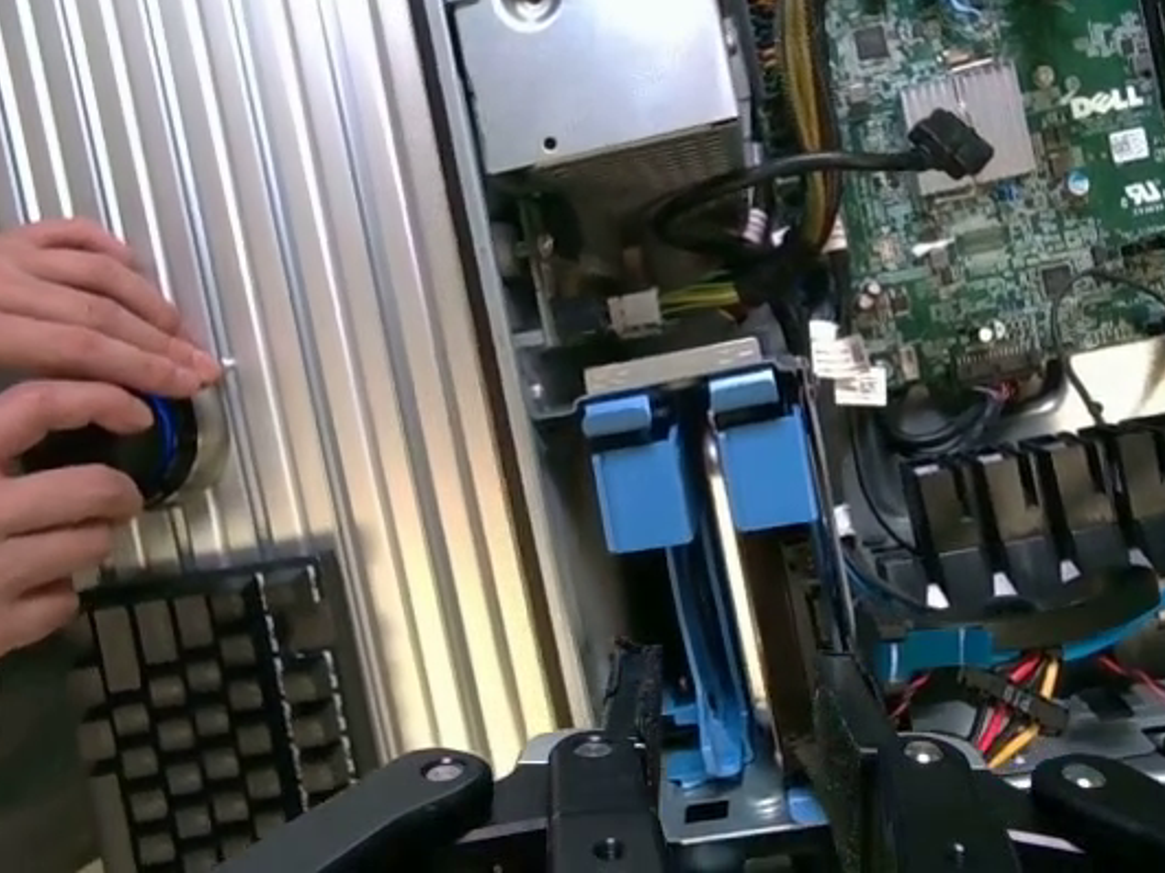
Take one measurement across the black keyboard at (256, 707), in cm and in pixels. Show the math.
Physical size ≈ 12.3 cm
Edges: (79, 741), (359, 688)
Size in the image = √((359 - 79)² + (741 - 688)²) = 285 px
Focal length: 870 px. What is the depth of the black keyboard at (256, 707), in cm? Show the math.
Depth = focal length × physical size / size in the image = 870 × 12.3 / 285 = 37.5 cm
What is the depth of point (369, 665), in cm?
39.6
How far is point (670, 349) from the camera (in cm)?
29.9
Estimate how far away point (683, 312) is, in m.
0.279
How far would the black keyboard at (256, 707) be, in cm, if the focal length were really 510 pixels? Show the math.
Depth = focal length × physical size / size in the image = 510 × 12.3 / 285 = 22.0 cm
